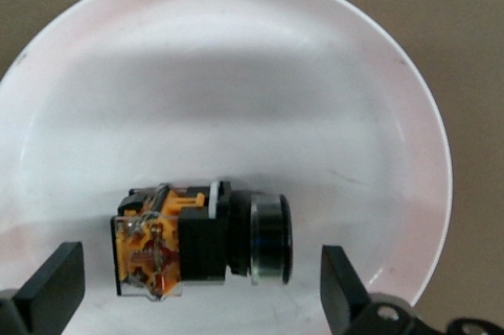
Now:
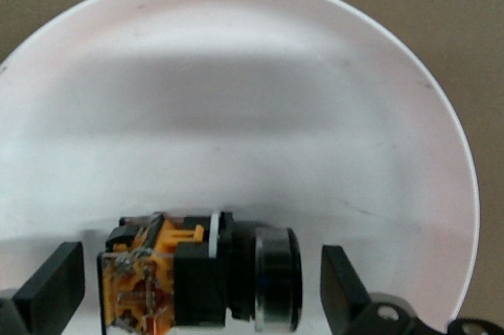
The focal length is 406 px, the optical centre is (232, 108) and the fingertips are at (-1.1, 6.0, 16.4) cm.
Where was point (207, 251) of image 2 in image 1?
[207, 213]
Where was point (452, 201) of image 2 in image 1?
[429, 175]
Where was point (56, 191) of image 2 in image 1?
[72, 166]
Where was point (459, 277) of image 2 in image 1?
[435, 243]
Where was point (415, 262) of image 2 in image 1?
[397, 228]
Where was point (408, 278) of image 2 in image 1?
[390, 242]
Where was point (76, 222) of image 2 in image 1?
[91, 194]
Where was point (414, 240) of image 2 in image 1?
[396, 208]
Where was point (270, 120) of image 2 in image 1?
[264, 99]
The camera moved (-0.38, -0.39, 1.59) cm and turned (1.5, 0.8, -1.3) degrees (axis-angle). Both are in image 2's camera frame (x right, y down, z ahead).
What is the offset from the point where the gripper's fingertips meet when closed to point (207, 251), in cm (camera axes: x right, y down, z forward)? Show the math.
Match in image 1: (207, 213)
Lens distortion: small
Corrected for the turn = (207, 213) rotated by (-1.5, -0.8, 1.3) degrees = (199, 224)
Disparity in y = 224 − 251 = -27 px
Pixels from centre = 224 − 108 = 116 px
Depth = (focal length × move down − pixels from centre × move ahead) / disparity = (406 × (-0.39) − 116 × 1.59) / (-27) = (-158.34 − 184.44) / (-27) = -342.78 / (-27) = 12.7 cm
Right of the camera = (x − centre x) × depth / focal length = (207 − 232) × 12.7 / 406 = -0.8 cm
Down from the camera = (y − centre y) × depth / focal length = (251 − 108) × 12.7 / 406 = 4.5 cm
From the fingertips = (right, down, depth) − fingertips = (-0.8, 4.5, 12.7) − (-1.1, 6.0, 16.4) = (0.3, -1.5, -3.7) cm
Between the fingers? no
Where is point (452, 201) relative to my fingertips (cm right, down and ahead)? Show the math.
Match in image 1: (429, 175)
Lens distortion: small
Corrected for the turn = (429, 175) rotated by (-1.5, -0.8, 1.3) degrees = (421, 190)
Disparity in x = 421 − 452 = -31 px
Pixels from centre = 421 − 232 = 189 px
Depth = (focal length × move right − pixels from centre × move ahead) / disparity = (406 × (-0.38) − 189 × 1.59) / (-31) = (-154.28 − 300.51) / (-31) = -454.79 / (-31) = 14.7 cm
Right of the camera = (x − centre x) × depth / focal length = (452 − 232) × 14.7 / 406 = 8.0 cm
Down from the camera = (y − centre y) × depth / focal length = (201 − 108) × 14.7 / 406 = 3.4 cm
From the fingertips = (right, down, depth) − fingertips = (8.0, 3.4, 14.7) − (-1.1, 6.0, 16.4) = (9.1, -2.6, -1.7) cm
Between the fingers? no
